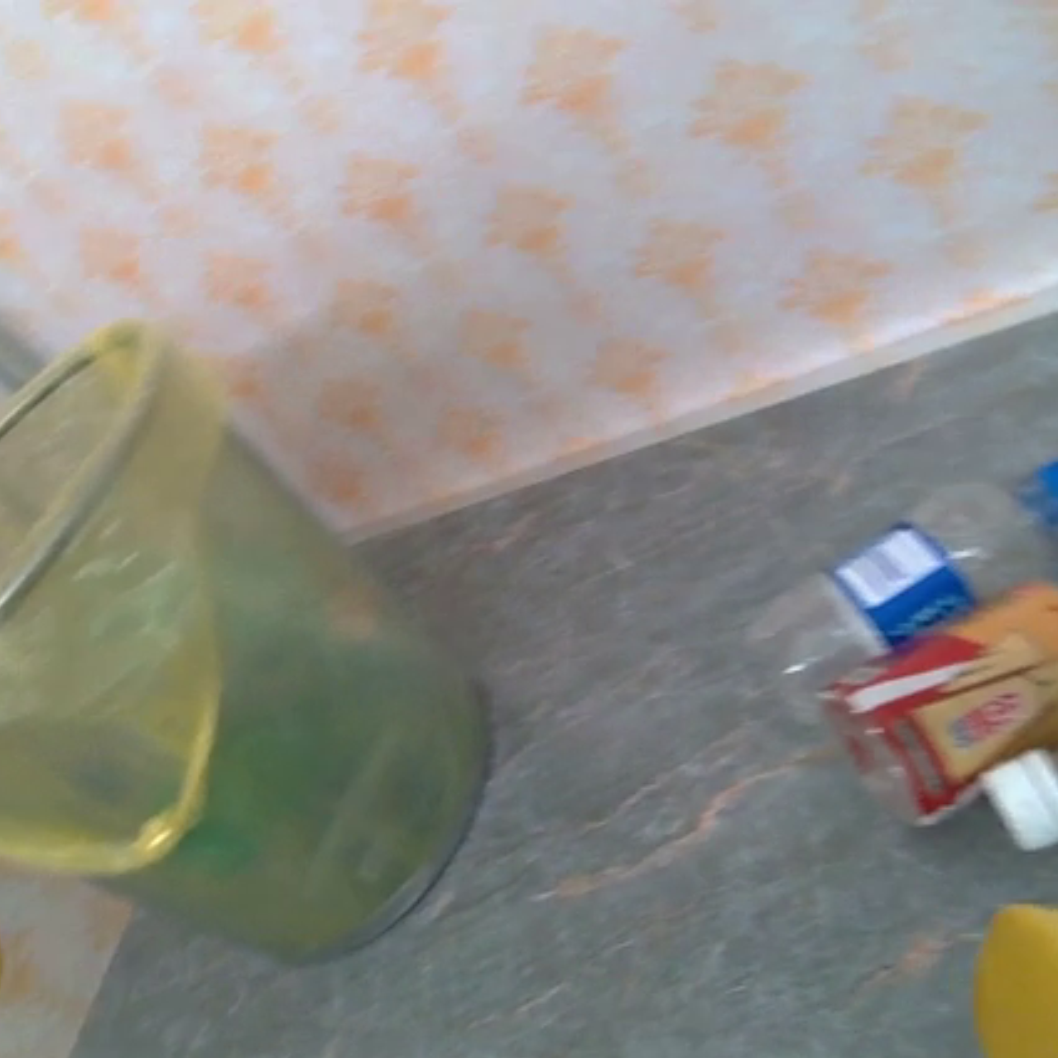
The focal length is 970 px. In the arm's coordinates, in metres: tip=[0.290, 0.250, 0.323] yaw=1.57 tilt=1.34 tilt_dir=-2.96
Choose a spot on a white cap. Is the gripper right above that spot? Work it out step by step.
White cap: pixel (1031, 795)
Where the gripper would land: below the image
Offset right in the image ≈ 0.035 m
Offset up in the image ≈ 0.148 m
Image right, in the arm's axes = (cos(yaw), sin(yaw)) = (cos(1.57), sin(1.57)) = (0.001, 1.000)
Image up, in the arm's axes = (-sin(yaw), cos(yaw)) = (-1.000, 0.001)
Move = offset right × image right + offset up × image up = 0.035 × (0.001, 1.000) + 0.148 × (-1.000, 0.001) = (-0.148, 0.035) m
Goal = tip + move = (0.290, 0.250) + (-0.148, 0.035) = (0.142, 0.285) m
Distance to move = √((-0.148)² + 0.035²) = 0.152 m
Lined up (within 0.02 m)? 0.152 ≥ 0.02, so no
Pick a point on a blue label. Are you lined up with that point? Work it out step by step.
Blue label: pixel (905, 584)
Where the gripper would land: below the image
Offset right in the image ≈ 0.027 m
Offset up in the image ≈ 0.250 m
Image right, in the arm's axes = (cos(yaw), sin(yaw)) = (cos(1.57), sin(1.57)) = (0.001, 1.000)
Image up, in the arm's axes = (-sin(yaw), cos(yaw)) = (-1.000, 0.001)
Move = offset right × image right + offset up × image up = 0.027 × (0.001, 1.000) + 0.250 × (-1.000, 0.001) = (-0.250, 0.027) m
Goal = tip + move = (0.290, 0.250) + (-0.250, 0.027) = (0.040, 0.277) m
Distance to move = √((-0.250)² + 0.027²) = 0.251 m
Lined up (within 0.02 m)? 0.251 ≥ 0.02, so no
